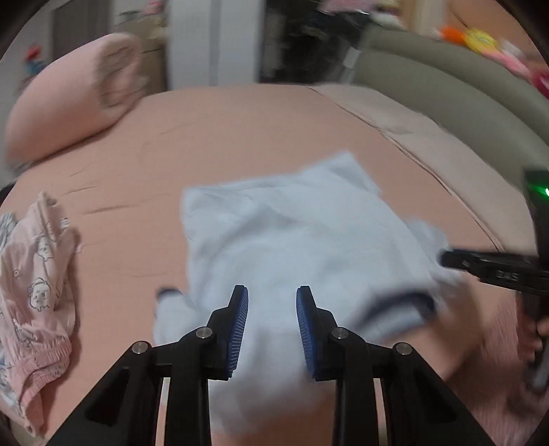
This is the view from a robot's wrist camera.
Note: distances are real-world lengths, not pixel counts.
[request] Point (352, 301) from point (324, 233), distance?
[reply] Somewhere around 9 centimeters.
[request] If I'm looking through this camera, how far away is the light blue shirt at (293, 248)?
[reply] Around 24 centimeters.
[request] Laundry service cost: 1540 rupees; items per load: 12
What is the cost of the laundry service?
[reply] 1540 rupees
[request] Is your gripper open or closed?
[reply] Open
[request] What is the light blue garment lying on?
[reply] The light blue garment is lying on a bed with a pink cover.
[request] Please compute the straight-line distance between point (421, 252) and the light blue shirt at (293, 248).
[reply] I'd say 18 centimeters.
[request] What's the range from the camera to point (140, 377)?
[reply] 5 centimeters from the camera.
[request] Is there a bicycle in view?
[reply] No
